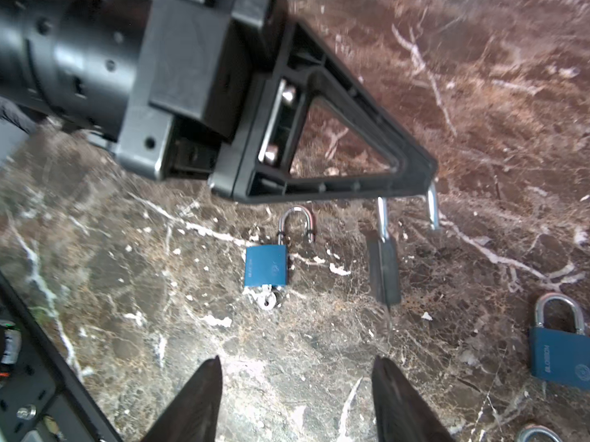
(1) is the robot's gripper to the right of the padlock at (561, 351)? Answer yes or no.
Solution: no
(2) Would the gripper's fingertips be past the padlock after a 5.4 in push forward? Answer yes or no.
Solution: yes
